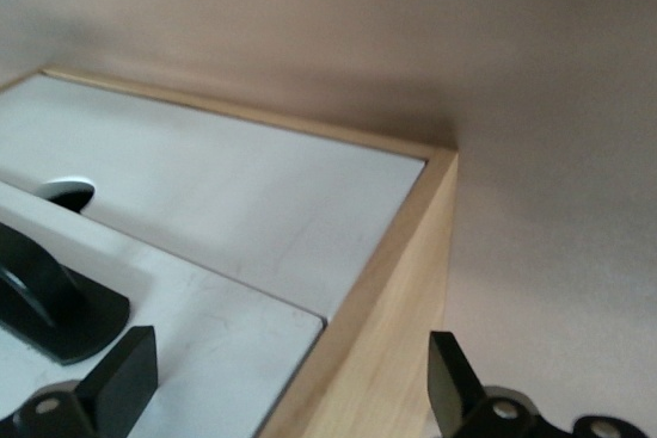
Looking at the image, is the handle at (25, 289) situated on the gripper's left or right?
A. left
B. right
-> A
